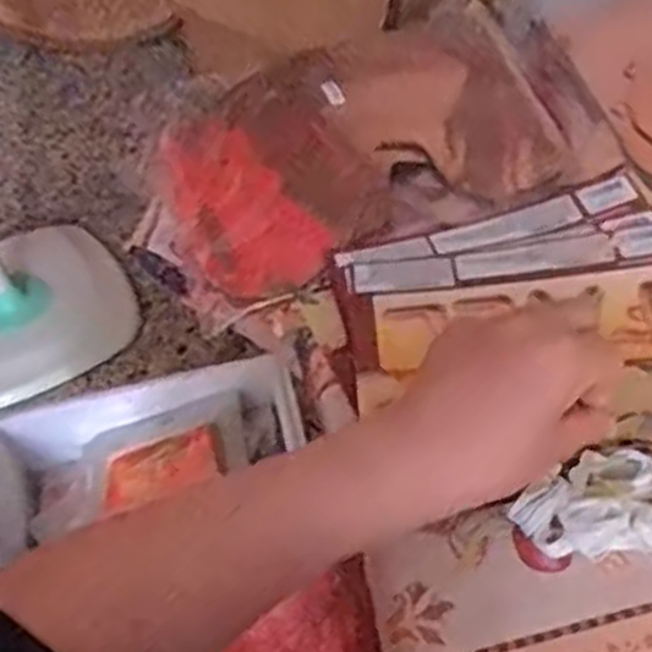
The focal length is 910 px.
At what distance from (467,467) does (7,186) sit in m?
1.59

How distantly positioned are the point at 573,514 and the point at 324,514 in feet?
0.48

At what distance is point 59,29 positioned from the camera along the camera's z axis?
80.89 inches

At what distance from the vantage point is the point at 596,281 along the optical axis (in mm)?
516

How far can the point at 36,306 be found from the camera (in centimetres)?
149.6

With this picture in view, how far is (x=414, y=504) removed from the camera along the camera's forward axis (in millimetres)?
377

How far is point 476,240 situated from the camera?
55.8 centimetres

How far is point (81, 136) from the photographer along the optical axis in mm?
1833

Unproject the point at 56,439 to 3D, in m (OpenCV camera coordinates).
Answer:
(-0.307, 0.135, 1.081)

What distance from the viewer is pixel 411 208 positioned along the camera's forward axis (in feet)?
2.08

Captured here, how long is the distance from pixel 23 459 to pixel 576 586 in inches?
31.18

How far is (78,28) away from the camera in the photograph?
6.824 feet

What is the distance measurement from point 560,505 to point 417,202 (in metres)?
0.26

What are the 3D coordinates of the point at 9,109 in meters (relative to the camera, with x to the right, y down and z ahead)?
(-0.584, -0.391, 1.869)

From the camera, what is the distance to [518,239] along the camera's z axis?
55.1 cm

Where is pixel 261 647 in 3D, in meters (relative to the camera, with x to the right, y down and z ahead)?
(-0.058, 0.286, 0.791)

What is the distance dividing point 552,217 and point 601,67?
156mm
